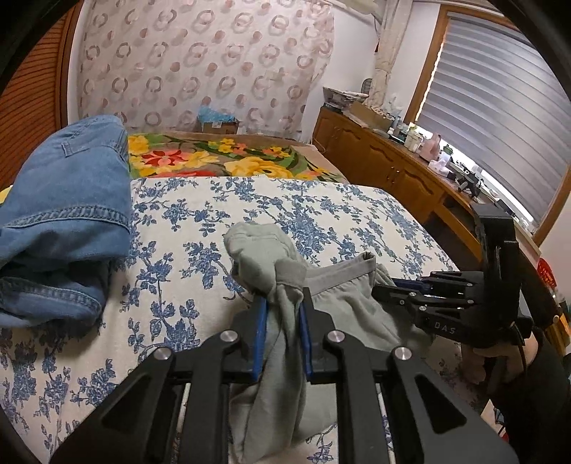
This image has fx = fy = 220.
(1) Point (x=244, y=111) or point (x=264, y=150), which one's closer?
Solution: point (x=264, y=150)
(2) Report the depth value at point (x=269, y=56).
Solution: 1.44 meters
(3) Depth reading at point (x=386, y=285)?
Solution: 0.22 meters
